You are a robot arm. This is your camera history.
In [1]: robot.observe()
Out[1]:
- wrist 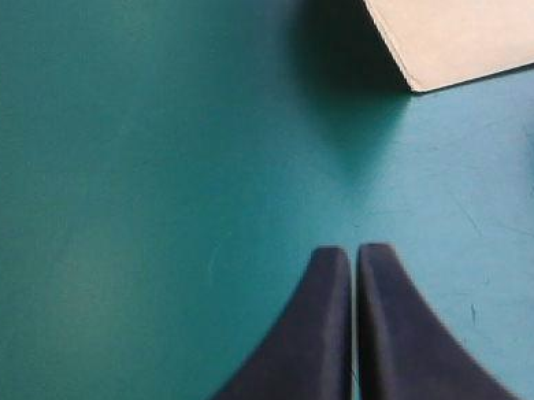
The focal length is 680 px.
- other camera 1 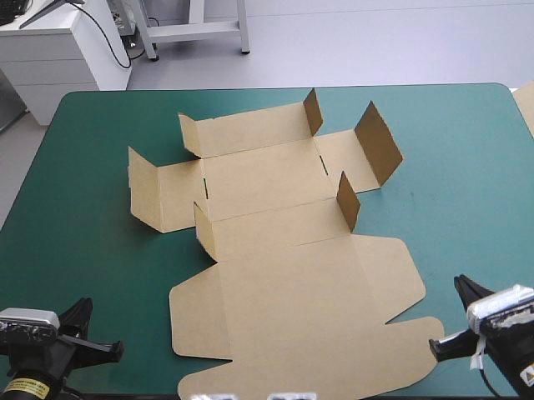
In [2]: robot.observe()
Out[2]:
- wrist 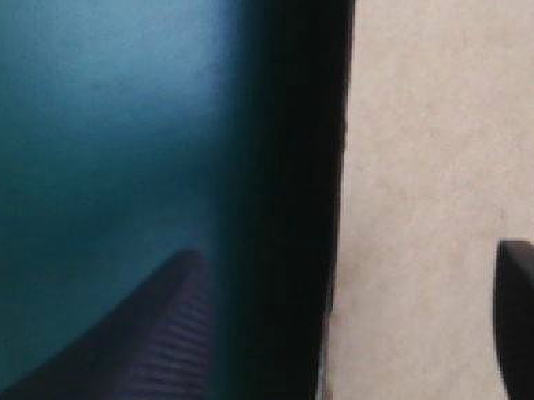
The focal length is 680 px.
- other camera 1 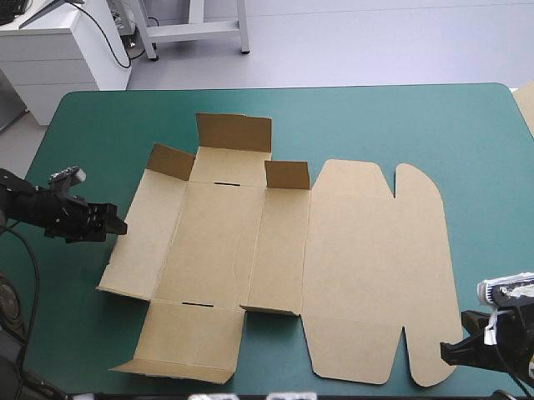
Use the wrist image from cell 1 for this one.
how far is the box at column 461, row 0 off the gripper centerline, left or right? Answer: Should be 7.4 cm right.
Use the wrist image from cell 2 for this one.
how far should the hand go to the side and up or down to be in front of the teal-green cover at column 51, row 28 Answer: Slide 6.4 cm left and 3.8 cm up.
